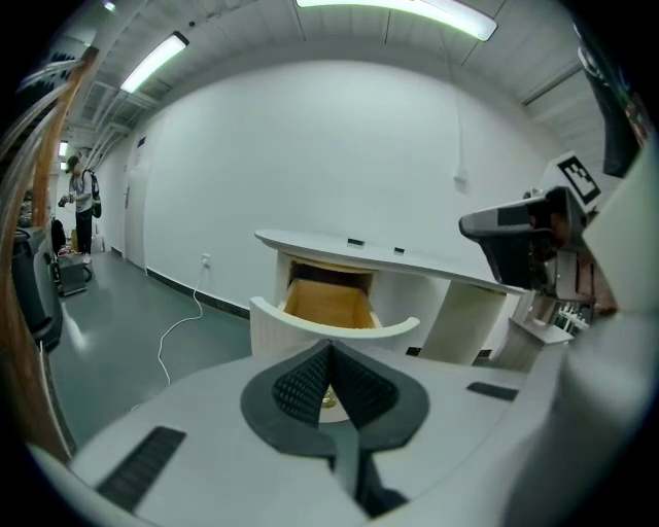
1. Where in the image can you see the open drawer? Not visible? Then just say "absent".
(327,308)
